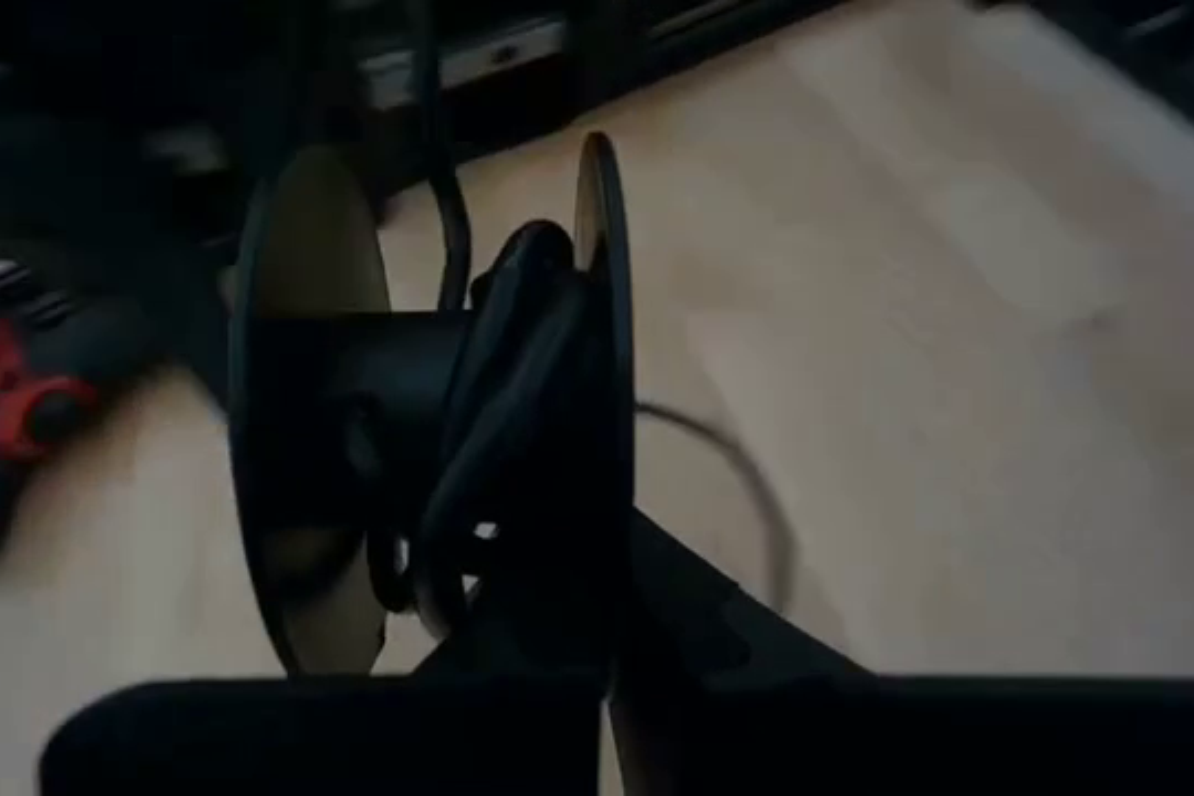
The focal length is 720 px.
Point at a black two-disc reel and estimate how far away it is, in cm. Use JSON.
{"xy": [430, 427], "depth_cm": 10.5}
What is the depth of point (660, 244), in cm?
37.9
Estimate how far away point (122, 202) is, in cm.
14.3
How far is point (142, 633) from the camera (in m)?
0.344
